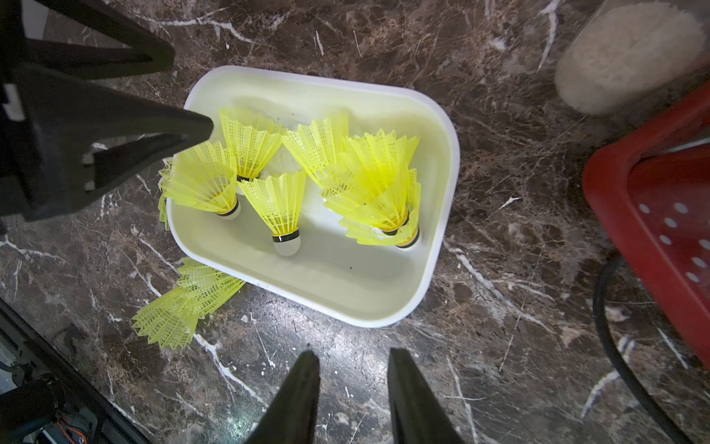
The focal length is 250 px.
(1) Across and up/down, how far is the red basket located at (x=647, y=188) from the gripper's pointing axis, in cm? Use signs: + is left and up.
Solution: (-17.4, 3.7)
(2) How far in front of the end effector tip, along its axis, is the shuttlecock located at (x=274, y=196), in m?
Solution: 0.142
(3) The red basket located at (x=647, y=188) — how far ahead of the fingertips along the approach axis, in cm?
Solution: 7.9
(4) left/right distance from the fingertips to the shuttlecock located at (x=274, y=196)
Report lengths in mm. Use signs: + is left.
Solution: 71
